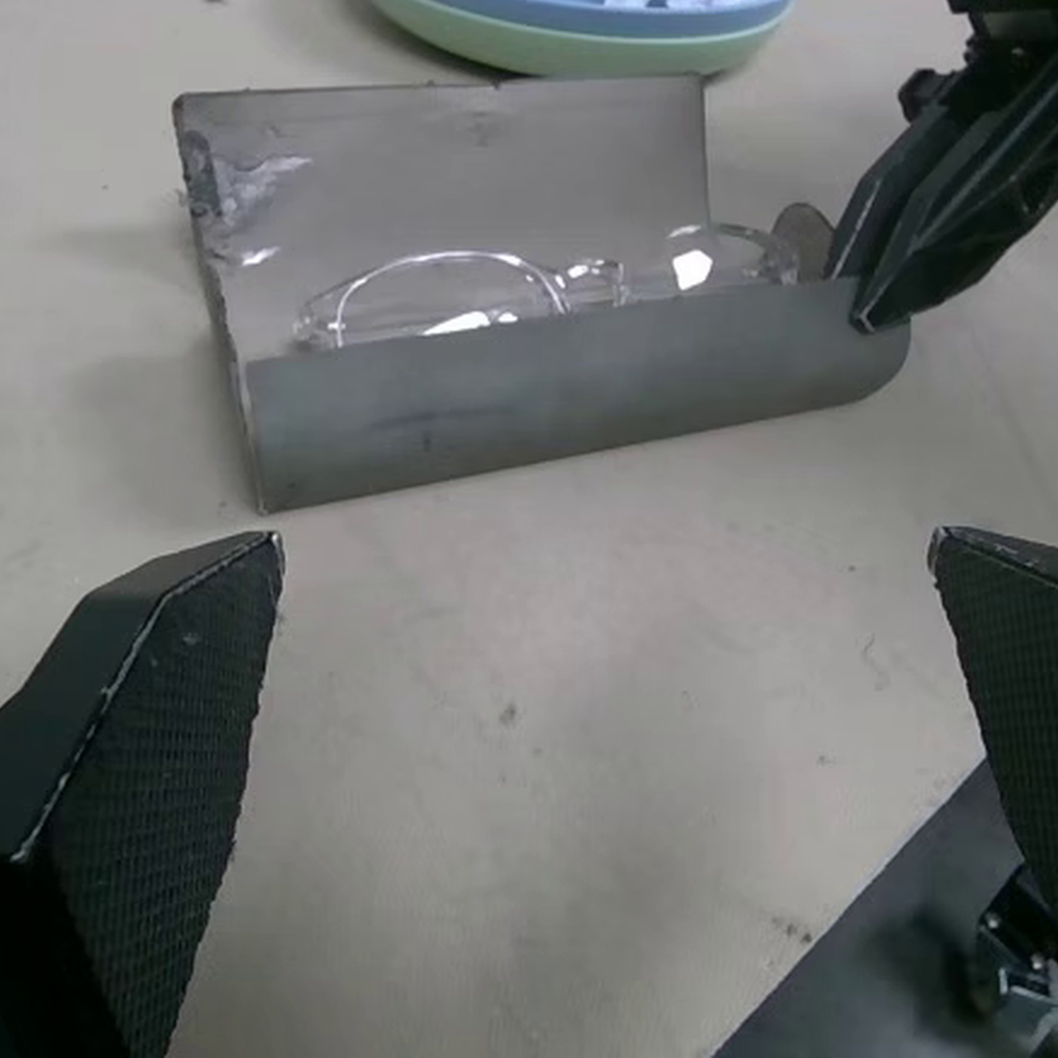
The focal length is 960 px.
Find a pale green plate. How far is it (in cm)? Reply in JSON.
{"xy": [522, 49], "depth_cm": 33.9}
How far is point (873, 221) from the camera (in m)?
0.226
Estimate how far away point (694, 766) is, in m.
0.161
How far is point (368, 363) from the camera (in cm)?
18.2
